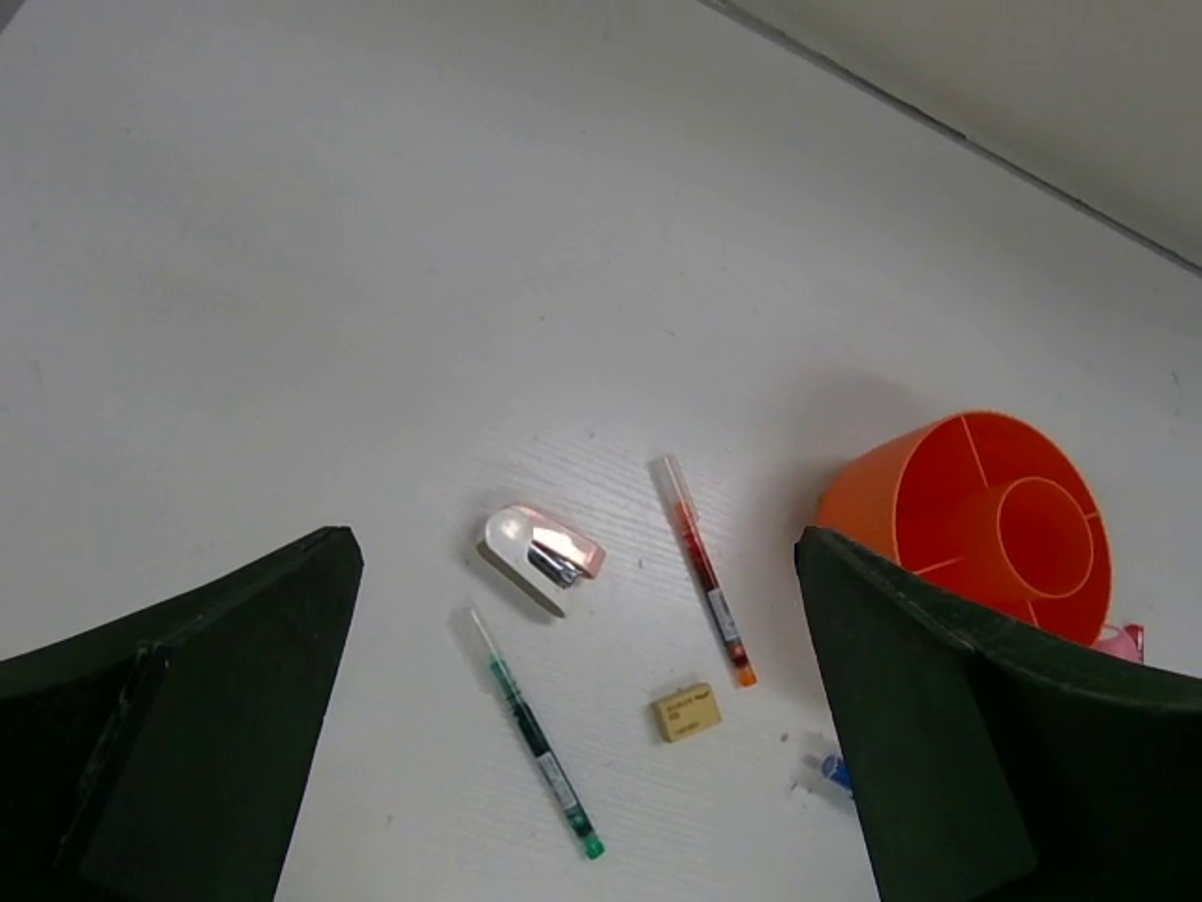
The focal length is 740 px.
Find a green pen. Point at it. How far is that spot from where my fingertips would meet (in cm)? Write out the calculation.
Where the fingertips would meet: at (577, 542), depth ≈ 14.9 cm
Green pen: at (553, 771), depth ≈ 37.0 cm
Forward = object depth - fingertip depth = 37.0 - 14.9 = 22.1 cm
Right of the fingertips ≈ -2.1 cm
Down from the fingertips ≈ 14.0 cm
Total distance = √(forward² + right² + down²) = √(22.1² + (-2.1)² + 14.0²) = 26.2 cm
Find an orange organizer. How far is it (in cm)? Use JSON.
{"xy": [970, 498], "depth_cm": 39.0}
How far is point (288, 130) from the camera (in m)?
0.42
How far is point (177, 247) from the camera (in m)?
0.38
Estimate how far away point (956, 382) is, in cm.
53.0
